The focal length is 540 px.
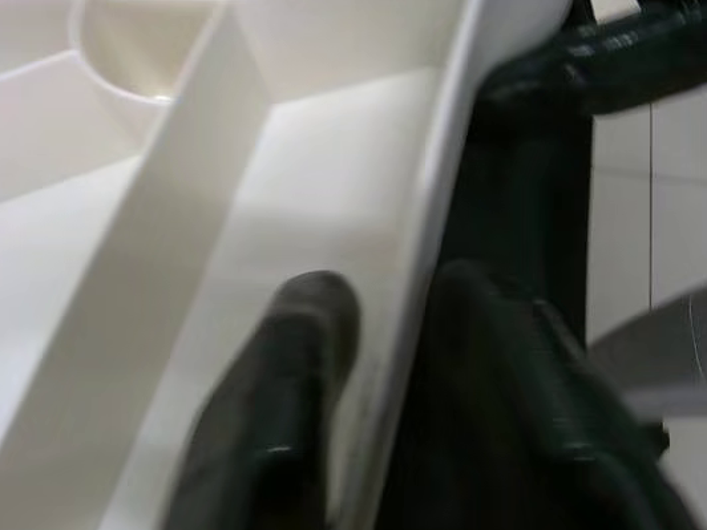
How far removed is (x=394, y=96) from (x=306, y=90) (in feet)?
0.09

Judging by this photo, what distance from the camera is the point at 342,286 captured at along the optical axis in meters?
0.09

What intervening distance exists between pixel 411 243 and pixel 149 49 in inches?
4.11

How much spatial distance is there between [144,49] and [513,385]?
0.14m

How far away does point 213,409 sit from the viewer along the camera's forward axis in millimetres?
66

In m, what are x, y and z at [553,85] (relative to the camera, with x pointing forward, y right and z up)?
(0.134, 0.050, 0.045)

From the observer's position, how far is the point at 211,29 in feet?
0.43

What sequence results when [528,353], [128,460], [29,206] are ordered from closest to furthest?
1. [528,353]
2. [128,460]
3. [29,206]

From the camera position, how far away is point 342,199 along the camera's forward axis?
0.453ft

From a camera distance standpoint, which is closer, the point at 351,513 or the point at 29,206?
the point at 351,513

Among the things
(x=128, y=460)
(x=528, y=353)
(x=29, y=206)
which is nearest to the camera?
(x=528, y=353)

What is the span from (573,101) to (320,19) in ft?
0.22

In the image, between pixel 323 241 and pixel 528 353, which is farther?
pixel 323 241

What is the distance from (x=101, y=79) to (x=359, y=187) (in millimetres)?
74

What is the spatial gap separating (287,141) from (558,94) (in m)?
0.07

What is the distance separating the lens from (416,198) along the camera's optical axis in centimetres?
9.3

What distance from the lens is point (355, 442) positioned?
0.08 metres

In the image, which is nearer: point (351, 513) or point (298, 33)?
point (351, 513)

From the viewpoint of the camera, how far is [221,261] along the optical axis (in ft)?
0.44

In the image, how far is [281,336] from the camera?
2.81 inches

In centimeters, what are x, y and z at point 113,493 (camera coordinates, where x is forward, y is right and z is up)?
(11.2, -5.0, -4.7)

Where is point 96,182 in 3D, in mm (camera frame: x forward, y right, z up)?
(158, -76, 24)

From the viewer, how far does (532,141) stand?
5.53 inches
